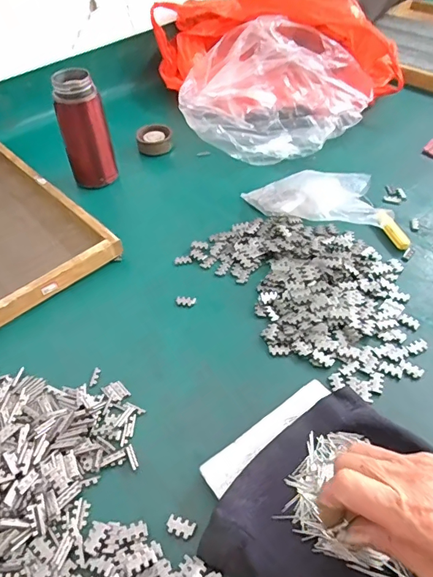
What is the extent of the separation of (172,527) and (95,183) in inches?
19.03

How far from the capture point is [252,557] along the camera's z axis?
0.315 meters

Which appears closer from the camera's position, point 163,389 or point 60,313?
point 163,389

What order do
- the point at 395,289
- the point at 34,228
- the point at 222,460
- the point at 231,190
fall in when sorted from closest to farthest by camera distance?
the point at 222,460 → the point at 395,289 → the point at 34,228 → the point at 231,190

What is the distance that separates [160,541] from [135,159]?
1.872ft

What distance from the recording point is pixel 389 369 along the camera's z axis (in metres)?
0.435

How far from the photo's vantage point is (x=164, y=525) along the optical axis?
34.9 centimetres

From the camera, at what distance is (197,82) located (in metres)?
0.778

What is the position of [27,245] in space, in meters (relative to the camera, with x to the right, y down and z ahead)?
(-0.243, -0.055, 0.576)

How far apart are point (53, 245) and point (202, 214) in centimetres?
20.4

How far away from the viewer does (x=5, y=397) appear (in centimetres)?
42.6

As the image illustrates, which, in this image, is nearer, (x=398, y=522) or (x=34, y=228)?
(x=398, y=522)

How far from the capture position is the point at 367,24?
0.780 m

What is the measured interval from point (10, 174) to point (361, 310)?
55.4 cm

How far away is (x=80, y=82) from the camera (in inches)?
22.92

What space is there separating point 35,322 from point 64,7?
579mm

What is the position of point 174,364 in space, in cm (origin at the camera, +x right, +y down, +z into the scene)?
(-4.3, 7.7, 45.4)

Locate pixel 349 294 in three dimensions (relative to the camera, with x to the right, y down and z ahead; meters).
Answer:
(0.148, 0.006, 0.498)

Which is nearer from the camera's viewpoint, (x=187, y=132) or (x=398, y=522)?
(x=398, y=522)

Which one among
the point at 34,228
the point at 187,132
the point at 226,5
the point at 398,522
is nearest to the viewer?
the point at 398,522

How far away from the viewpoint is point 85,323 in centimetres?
51.2

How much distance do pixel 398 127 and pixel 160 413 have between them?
0.602 m

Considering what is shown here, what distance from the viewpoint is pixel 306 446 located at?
37.5cm
